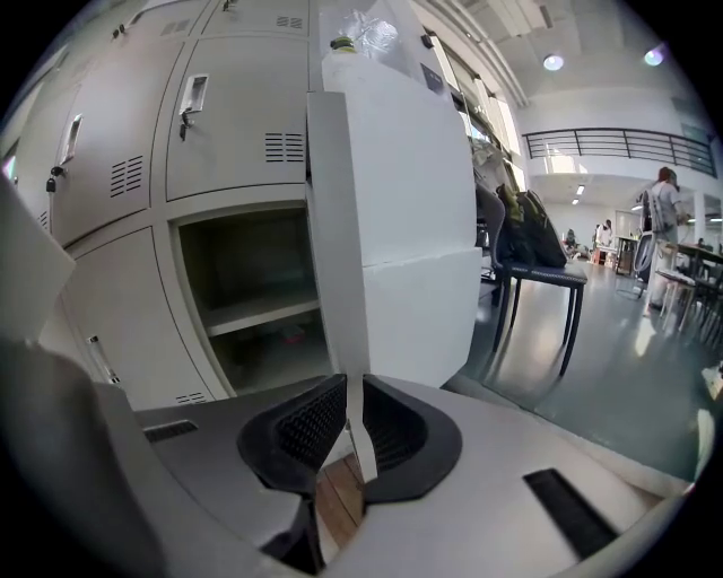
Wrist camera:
<question>Need the farther of pixel [263, 203] and pixel [479, 211] from the camera.
a) pixel [263, 203] b) pixel [479, 211]</question>
<answer>b</answer>
<question>From the camera, how far is pixel [252, 178]?
a) 1088 millimetres b) 2348 millimetres c) 234 millimetres d) 504 millimetres</question>
<answer>c</answer>
<question>Does pixel [507, 271] sit beyond the 900 millimetres mark from the camera?
a) No b) Yes</question>
<answer>a</answer>
<question>Figure out whether pixel [467, 329] or pixel [374, 309] is nearer the camera.
a) pixel [467, 329] b) pixel [374, 309]</question>
<answer>b</answer>
